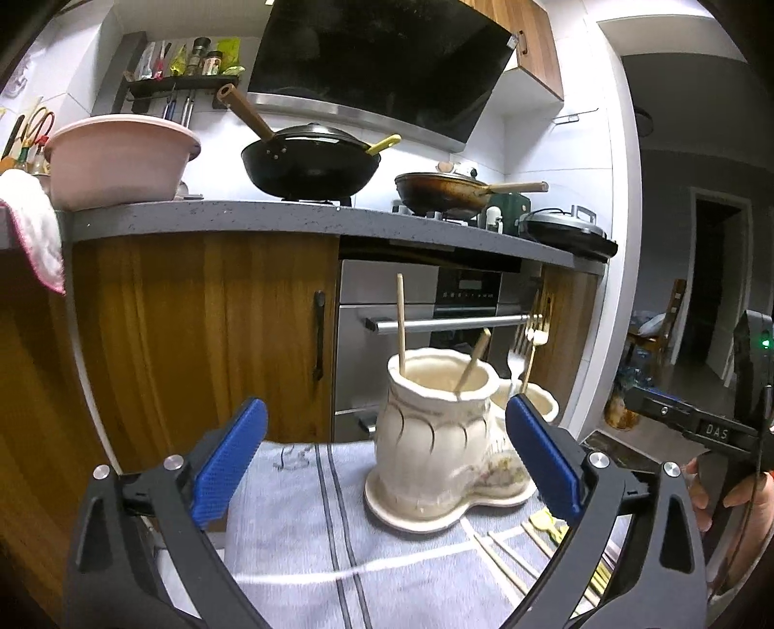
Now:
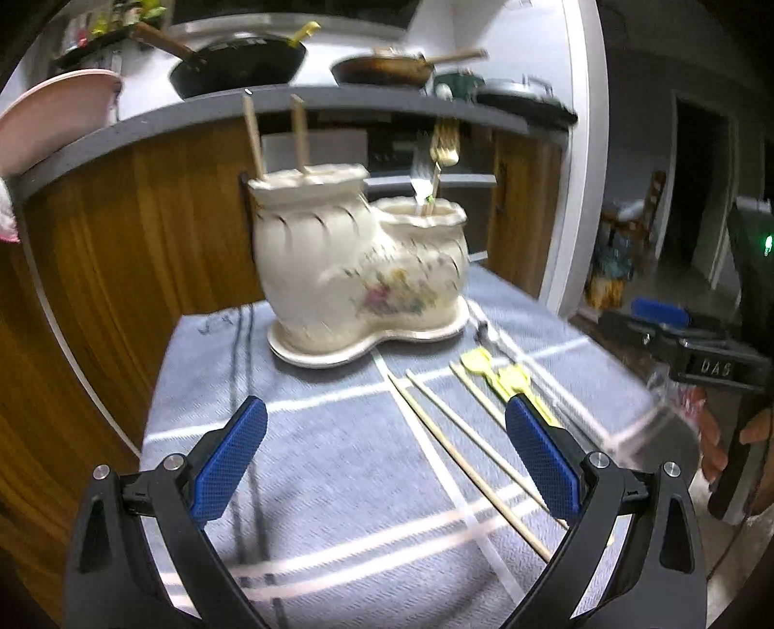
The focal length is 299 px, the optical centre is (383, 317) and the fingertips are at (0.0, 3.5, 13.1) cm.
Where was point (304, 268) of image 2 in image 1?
[439, 465]
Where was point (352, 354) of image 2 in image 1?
[450, 522]
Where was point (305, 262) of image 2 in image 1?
[441, 461]
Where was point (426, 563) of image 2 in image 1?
out of view
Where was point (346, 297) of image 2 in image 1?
[462, 484]
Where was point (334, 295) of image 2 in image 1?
[455, 484]
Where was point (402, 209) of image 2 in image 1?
[500, 391]
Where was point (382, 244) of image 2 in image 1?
[496, 438]
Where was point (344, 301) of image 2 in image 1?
[459, 486]
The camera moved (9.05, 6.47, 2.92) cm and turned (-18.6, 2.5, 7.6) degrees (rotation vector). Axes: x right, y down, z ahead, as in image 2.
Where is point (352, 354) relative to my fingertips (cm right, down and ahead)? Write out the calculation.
Same point in image 1: (450, 522)
Lens distortion: too large to triangulate
Depth by eye: about 23.0 cm
Right of the camera = (x - centre x) * depth / focal length = (352 - 383) * 23.0 / 299 = -2.4 cm
Down from the camera = (y - centre y) * depth / focal length = (354 - 317) * 23.0 / 299 = 2.8 cm
Offset = (right, down, depth) - fingertips = (-2.4, 2.8, 23.0) - (0.0, 3.5, 13.1) = (-2.4, -0.7, 9.9) cm
Between the fingers? no
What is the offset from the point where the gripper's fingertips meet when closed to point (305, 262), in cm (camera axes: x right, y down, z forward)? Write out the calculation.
Same point in image 1: (441, 461)
Lens distortion: too large to triangulate
Depth by eye: about 18.1 cm
Right of the camera: about -4.9 cm
Down from the camera: about -3.4 cm
Offset = (right, down, depth) - fingertips = (-4.9, -3.4, 18.1) - (0.0, 3.5, 13.1) = (-4.9, -6.9, 5.0) cm
Between the fingers? no
